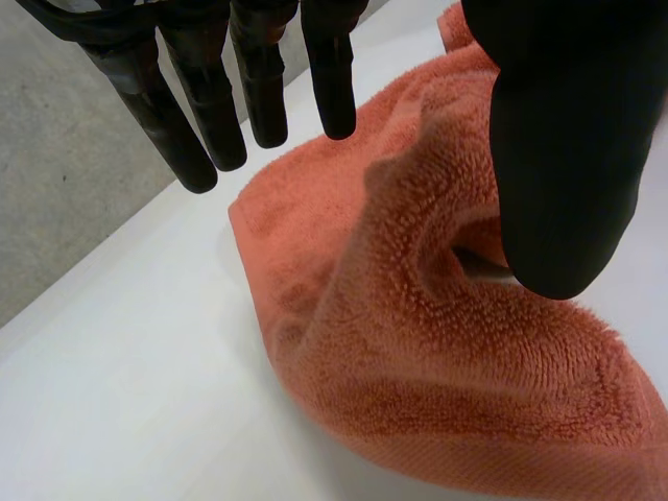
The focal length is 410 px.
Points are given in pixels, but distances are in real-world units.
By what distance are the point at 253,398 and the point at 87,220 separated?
0.515 metres

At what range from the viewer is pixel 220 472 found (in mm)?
200

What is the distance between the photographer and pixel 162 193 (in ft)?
2.059

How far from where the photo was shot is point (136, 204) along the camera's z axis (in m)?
0.634

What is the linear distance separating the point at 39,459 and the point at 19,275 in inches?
16.01

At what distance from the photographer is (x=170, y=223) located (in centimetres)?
48.8

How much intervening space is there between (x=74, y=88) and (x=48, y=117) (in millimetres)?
53

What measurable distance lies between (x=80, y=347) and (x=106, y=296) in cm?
6.7

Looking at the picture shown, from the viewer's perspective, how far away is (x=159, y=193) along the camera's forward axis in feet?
2.112

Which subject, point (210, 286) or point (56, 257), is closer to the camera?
point (210, 286)

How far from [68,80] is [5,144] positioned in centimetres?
11.7

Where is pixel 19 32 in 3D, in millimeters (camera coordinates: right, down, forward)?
(-396, -278, 511)

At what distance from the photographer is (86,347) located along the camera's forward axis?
36.3 cm

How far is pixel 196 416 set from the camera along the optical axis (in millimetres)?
234

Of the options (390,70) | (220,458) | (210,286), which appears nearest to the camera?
(220,458)

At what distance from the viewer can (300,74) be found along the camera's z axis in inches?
28.64

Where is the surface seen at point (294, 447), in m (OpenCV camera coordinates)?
(-0.019, 0.092, 0.193)

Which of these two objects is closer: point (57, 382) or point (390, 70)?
point (57, 382)

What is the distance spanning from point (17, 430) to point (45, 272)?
0.343 meters

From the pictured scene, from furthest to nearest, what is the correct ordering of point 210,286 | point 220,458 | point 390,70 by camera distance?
point 390,70 > point 210,286 > point 220,458

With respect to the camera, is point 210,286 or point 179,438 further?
point 210,286

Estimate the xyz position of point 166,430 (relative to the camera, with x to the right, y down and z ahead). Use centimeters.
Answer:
(-9.8, 10.3, 23.7)

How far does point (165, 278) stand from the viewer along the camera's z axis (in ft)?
1.255
